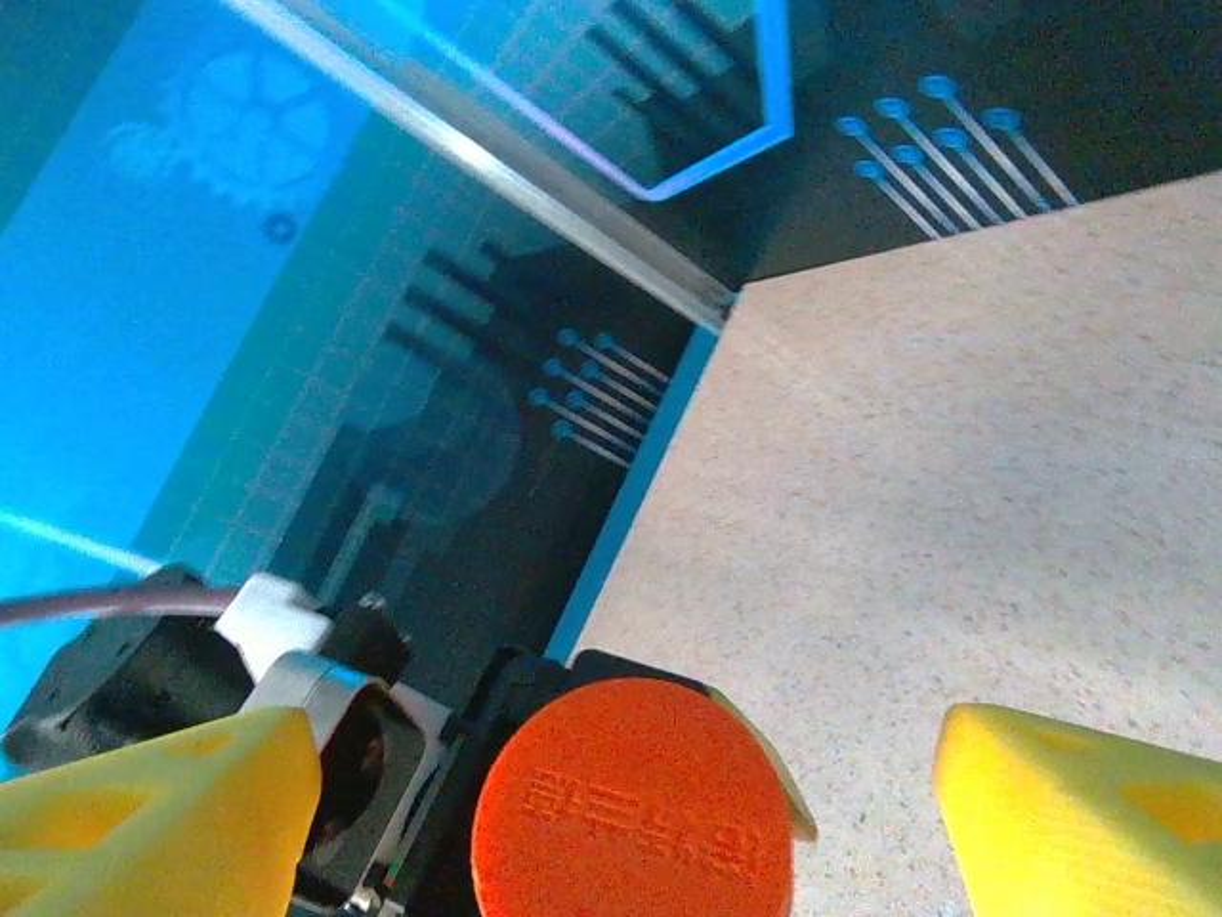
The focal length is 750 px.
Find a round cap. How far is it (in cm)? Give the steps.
Pixel: (634, 803)
Endpoints: (480, 797), (783, 797)
Span in the image = 783 - 480 = 303 px
Actual span ≈ 4.8 cm
Distance from the camera = focal length · actual span / span in the image = 750 · 4.8 / 303 = 11.9 cm
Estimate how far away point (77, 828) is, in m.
0.072
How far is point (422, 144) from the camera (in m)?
0.740
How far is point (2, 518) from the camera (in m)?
0.612
